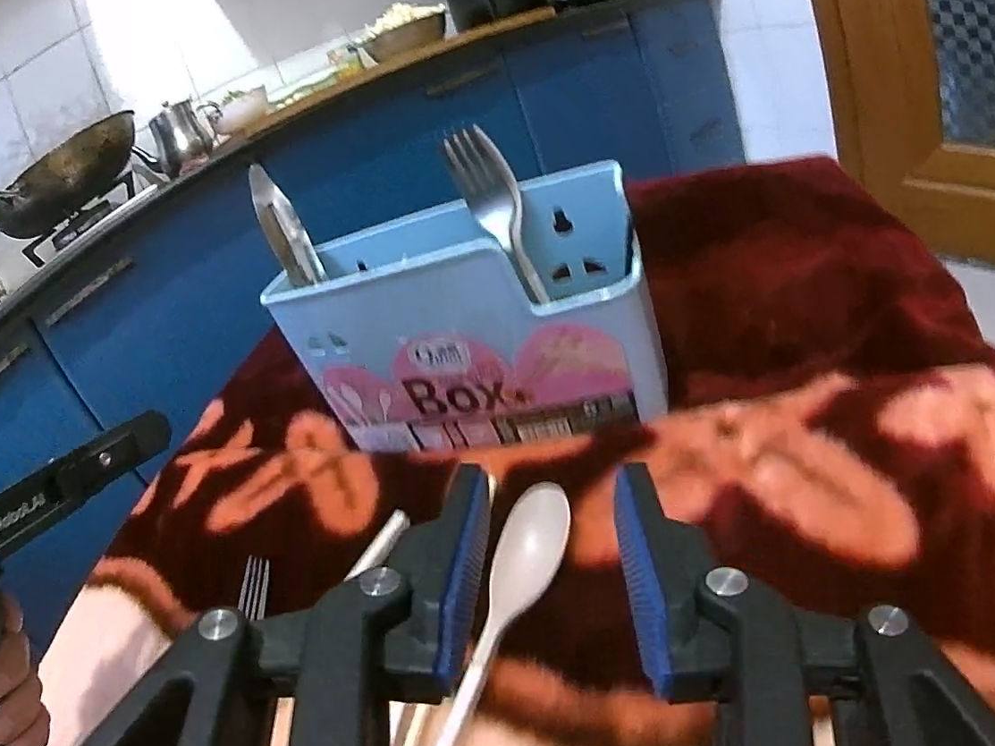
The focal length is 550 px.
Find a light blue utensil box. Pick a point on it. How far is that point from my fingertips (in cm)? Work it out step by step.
Where the fingertips would meet: pixel (552, 491), depth ≈ 12.9 cm
Light blue utensil box: pixel (424, 343), depth ≈ 24.7 cm
Ahead = object depth - fingertip depth = 24.7 - 12.9 = 11.8 cm
Right of the fingertips ≈ -5.8 cm
Down from the fingertips ≈ -3.5 cm
Total distance = √(ahead² + right² + down²) = √(11.8² + (-5.8)² + (-3.5)²) = 13.6 cm
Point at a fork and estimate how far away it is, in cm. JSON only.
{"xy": [479, 169], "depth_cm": 25.6}
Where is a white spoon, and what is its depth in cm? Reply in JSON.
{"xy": [538, 524], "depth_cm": 20.8}
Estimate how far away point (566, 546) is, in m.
0.21
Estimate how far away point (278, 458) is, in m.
0.32
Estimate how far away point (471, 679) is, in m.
0.16
